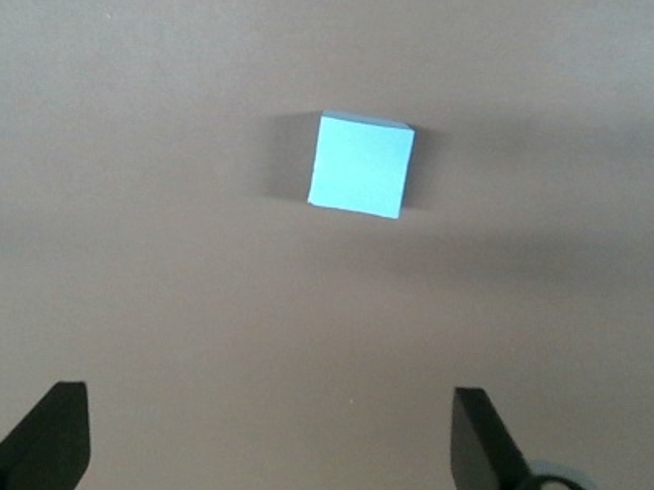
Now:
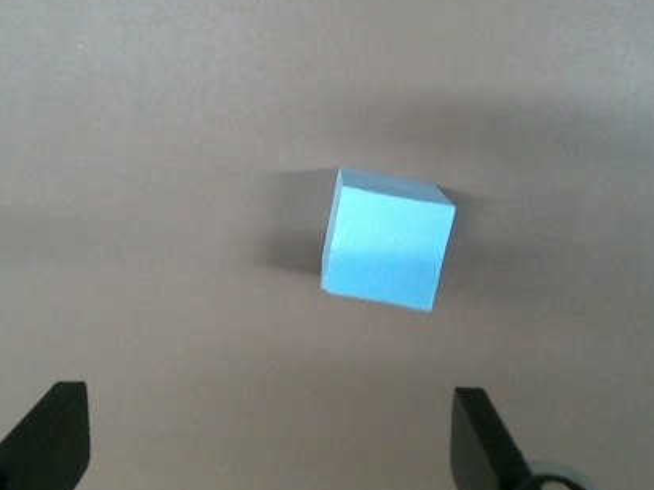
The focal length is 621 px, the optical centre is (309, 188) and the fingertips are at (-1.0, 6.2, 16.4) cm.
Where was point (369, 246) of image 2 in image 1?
[345, 165]
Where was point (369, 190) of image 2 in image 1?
[344, 120]
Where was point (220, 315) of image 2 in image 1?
[225, 232]
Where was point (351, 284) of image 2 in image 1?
[332, 197]
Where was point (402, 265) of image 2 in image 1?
[373, 180]
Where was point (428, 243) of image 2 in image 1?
[393, 160]
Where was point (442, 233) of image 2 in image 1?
[404, 152]
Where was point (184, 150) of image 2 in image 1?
[193, 99]
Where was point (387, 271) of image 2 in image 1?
[360, 185]
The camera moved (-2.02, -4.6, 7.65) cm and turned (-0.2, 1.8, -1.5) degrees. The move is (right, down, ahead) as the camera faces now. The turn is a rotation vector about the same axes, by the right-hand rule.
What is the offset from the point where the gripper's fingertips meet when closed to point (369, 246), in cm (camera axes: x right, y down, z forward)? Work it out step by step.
Same point in image 1: (345, 165)
Lens distortion: small
Without the rotation = (345, 165) rotated by (0.2, -1.8, 1.5) degrees = (326, 164)
Parallax in y = 164 - 246 = -82 px
Pixels from centre = 164 - 188 = -24 px
Depth = (focal length · move down - pixels from centre · move ahead) / parallax = (621 · (-4.6) - (-24) · 7.65) / (-82) = (-2856.6 - (-183.6)) / (-82) = -2673 / (-82) = 32.6 cm
Right of the camera = (x - centre x) · depth / focal length = (369 - 309) · 32.6 / 621 = 3.1 cm
Down from the camera = (y - centre y) · depth / focal length = (246 - 188) · 32.6 / 621 = 3.0 cm
Offset = (right, down, depth) - fingertips = (3.1, 3.0, 32.6) - (-1.0, 6.2, 16.4) = (4.1, -3.2, 16.2) cm
Between the fingers? no
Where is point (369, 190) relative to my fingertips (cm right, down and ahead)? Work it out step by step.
Same point in image 1: (344, 120)
Lens distortion: small
Without the rotation = (344, 120) rotated by (0.2, -1.8, 1.5) degrees = (326, 119)
Parallax in y = 119 - 190 = -71 px
Pixels from centre = 119 - 188 = -69 px
Depth = (focal length · move down - pixels from centre · move ahead) / parallax = (621 · (-4.6) - (-69) · 7.65) / (-71) = (-2856.6 - (-527.85)) / (-71) = -2328.75 / (-71) = 32.8 cm
Right of the camera = (x - centre x) · depth / focal length = (369 - 309) · 32.8 / 621 = 3.2 cm
Down from the camera = (y - centre y) · depth / focal length = (190 - 188) · 32.8 / 621 = 0.1 cm
Offset = (right, down, depth) - fingertips = (3.2, 0.1, 32.8) - (-1.0, 6.2, 16.4) = (4.2, -6.1, 16.4) cm
Between the fingers? no
